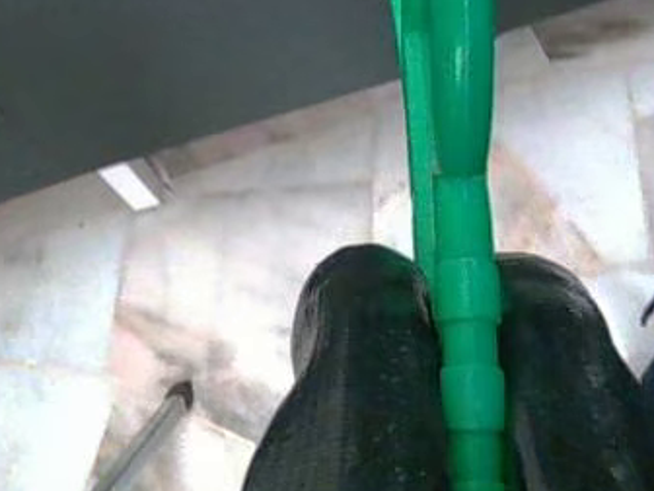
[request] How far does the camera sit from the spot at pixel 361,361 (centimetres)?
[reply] It's about 6.7 cm away.
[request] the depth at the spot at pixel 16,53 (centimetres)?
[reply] The depth is 62.5 cm.
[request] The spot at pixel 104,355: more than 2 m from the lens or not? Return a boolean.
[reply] False
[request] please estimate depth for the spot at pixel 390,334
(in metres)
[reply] 0.071 m, roughly.
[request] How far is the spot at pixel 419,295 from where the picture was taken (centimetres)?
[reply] Estimated at 7.8 cm.
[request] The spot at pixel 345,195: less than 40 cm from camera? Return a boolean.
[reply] False
